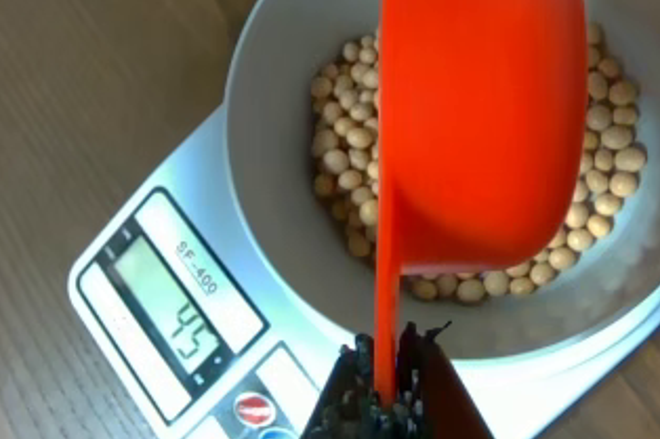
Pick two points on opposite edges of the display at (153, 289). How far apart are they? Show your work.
Actual span: about 5.0 cm
Opposite edges: (126, 250), (204, 360)
Span in pixels = sqrt((204 - 126)^2 + (360 - 250)^2) = 135 px
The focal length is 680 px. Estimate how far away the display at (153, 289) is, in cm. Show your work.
Depth = focal length * actual span / span in pixels = 680 * 5.0 / 135 = 25.2 cm
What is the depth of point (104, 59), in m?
0.292
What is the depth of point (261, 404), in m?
0.228
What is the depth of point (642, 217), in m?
0.175
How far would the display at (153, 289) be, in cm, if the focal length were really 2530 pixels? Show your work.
Depth = focal length * actual span / span in pixels = 2530 * 5.0 / 135 = 93.7 cm
